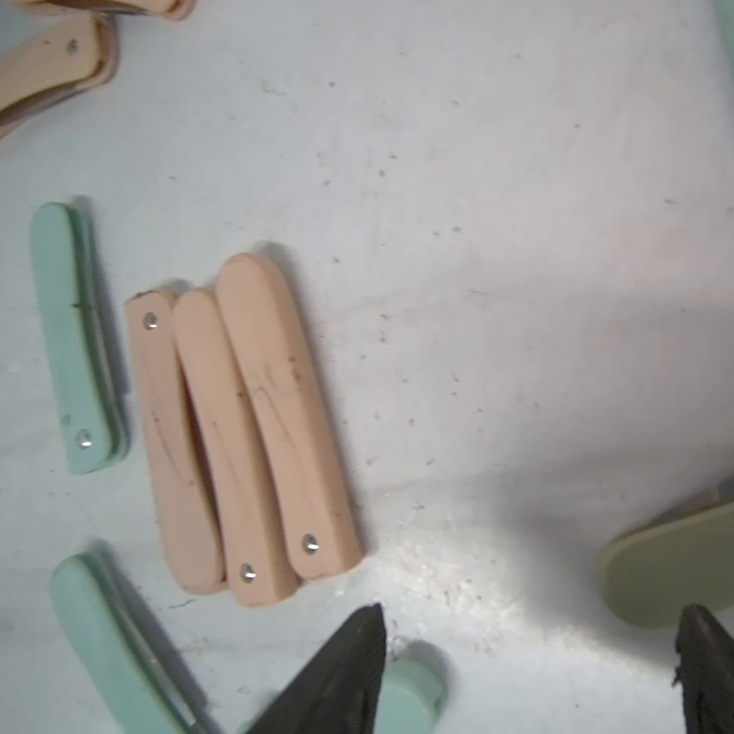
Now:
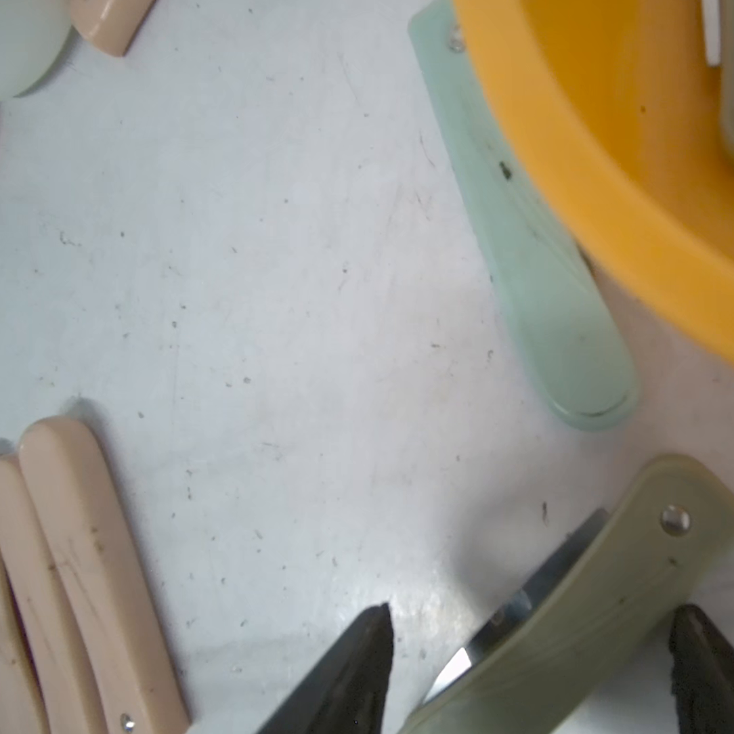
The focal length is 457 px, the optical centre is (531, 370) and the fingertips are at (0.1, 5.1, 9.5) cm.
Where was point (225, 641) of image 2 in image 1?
[408, 479]
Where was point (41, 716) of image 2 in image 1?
[216, 535]
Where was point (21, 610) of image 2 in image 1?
[203, 434]
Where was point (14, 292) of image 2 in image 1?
[206, 138]
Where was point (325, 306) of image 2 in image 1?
[550, 160]
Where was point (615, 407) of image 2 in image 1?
out of view
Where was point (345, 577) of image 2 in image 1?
[546, 421]
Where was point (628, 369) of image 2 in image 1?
out of view
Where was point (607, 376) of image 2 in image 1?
out of view
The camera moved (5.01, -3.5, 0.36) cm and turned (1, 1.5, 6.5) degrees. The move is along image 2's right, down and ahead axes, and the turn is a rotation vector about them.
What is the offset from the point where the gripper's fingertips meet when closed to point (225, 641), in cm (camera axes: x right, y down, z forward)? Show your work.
Same point in image 1: (408, 479)
Lens distortion: small
Without the rotation = (408, 479) rotated by (-1, -1.5, -6.5) degrees = (408, 502)
Shift in x = 408 − 225 = 183 px
Pixels from centre = 408 − 531 = -123 px
Depth = (focal length × move right − pixels from centre × move ahead) ÷ shift = (457 × 5.01 − (-123) × 0.36) ÷ 183 = (2289.57 − (-44.28)) ÷ 183 = 2333.85 ÷ 183 = 12.8 cm
Right of the camera ≈ -8.6 cm
Down from the camera ≈ 7.1 cm
From the fingertips = (right, down, depth) − fingertips = (-8.6, 7.1, 12.8) − (0.1, 5.1, 9.5) = (-8.7, 2.0, 3.3) cm
Between the fingers? no
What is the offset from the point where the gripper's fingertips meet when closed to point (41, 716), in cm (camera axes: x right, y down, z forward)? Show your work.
Same point in image 1: (216, 535)
Lens distortion: small
Without the rotation = (216, 535) rotated by (-1, -1.5, -6.5) degrees = (218, 583)
Shift in x = 218 − 41 = 177 px
Pixels from centre = 218 − 531 = -313 px
Depth = (focal length × move right − pixels from centre × move ahead) ÷ shift = (457 × 5.01 − (-313) × 0.36) ÷ 177 = (2289.57 − (-112.68)) ÷ 177 = 2402.25 ÷ 177 = 13.6 cm
Right of the camera ≈ -14.7 cm
Down from the camera ≈ 9.7 cm
From the fingertips = (right, down, depth) − fingertips = (-14.7, 9.7, 13.6) − (0.1, 5.1, 9.5) = (-14.8, 4.6, 4.1) cm
Between the fingers? no
